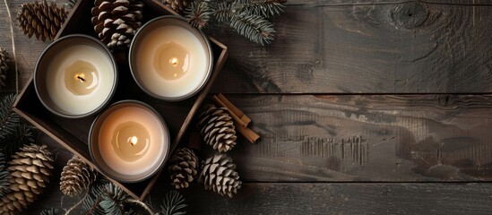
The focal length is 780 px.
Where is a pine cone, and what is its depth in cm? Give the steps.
Location: (217, 128)
Opposite edges: (206, 104), (228, 150)
Apparent span = √((228 − 206)² + (150 − 104)²) = 51 px
True span ≈ 5.0 cm
Depth = focal length × true span / apparent span = 780 × 5.0 / 51 = 76.5 cm
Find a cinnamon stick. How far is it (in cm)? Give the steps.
Location: (237, 119)
Opposite edges: (218, 94), (255, 141)
Apparent span = √((255 − 218)² + (141 − 94)²) = 60 px
True span ≈ 6.2 cm
Depth = focal length × true span / apparent span = 780 × 6.2 / 60 = 80.6 cm
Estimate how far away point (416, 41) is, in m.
0.791
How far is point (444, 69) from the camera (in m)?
0.789
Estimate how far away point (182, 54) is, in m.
0.770
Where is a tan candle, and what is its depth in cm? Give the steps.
Location: (170, 58)
Opposite edges: (142, 27), (198, 90)
Apparent span = √((198 − 142)² + (90 − 27)²) = 84 px
True span ≈ 8.3 cm
Depth = focal length × true span / apparent span = 780 × 8.3 / 84 = 77.1 cm
